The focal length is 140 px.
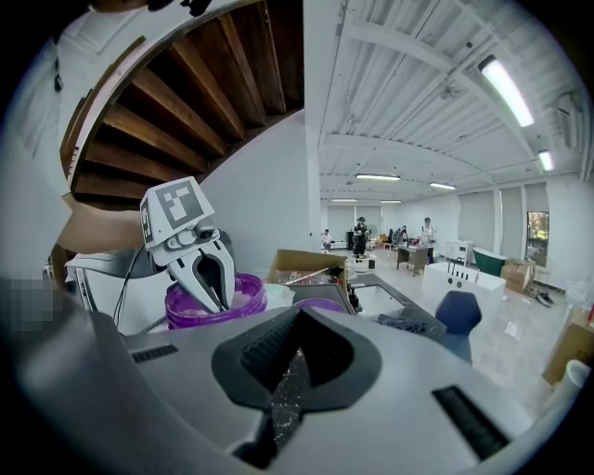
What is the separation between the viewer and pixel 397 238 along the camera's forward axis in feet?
15.298

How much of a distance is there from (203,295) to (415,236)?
605.4 centimetres

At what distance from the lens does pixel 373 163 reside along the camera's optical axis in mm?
2944

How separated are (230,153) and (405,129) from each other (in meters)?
2.550

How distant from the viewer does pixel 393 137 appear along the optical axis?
1843 millimetres

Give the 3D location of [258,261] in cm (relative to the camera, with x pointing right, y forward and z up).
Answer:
(-47.2, 153.2, -26.5)

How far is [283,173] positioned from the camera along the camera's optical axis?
145.9cm

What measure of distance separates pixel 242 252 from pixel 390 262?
503.0 centimetres

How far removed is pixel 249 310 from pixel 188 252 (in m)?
0.116

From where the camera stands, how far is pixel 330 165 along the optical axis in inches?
128.23

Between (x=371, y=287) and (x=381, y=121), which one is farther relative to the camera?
(x=381, y=121)

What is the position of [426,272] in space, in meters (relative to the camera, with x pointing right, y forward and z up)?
(2.525, 2.205, -0.694)

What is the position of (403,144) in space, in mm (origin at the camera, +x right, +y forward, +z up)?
(1906, 1962, 1735)

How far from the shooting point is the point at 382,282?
1.220 metres

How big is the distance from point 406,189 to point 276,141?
15.935 feet

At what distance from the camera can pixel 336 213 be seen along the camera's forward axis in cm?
488.6

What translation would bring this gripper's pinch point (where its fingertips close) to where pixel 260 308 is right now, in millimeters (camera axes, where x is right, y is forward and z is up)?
(-53, 86, -53)

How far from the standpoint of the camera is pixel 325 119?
1367 mm

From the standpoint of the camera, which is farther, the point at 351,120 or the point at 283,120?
the point at 351,120

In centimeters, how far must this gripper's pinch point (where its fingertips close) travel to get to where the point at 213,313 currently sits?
13.3

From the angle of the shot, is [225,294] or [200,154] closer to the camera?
[225,294]

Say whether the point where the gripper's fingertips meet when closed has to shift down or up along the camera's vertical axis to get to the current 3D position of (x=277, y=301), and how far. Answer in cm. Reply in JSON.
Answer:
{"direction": "down", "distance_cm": 13.1}

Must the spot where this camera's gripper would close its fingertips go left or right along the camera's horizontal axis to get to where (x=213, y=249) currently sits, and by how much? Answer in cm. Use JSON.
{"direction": "left", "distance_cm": 12.8}

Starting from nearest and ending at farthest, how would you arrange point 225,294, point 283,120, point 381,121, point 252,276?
point 225,294, point 252,276, point 283,120, point 381,121

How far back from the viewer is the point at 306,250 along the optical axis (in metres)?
1.556

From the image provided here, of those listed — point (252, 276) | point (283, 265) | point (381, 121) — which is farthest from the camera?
point (381, 121)

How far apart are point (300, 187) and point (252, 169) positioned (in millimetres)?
572
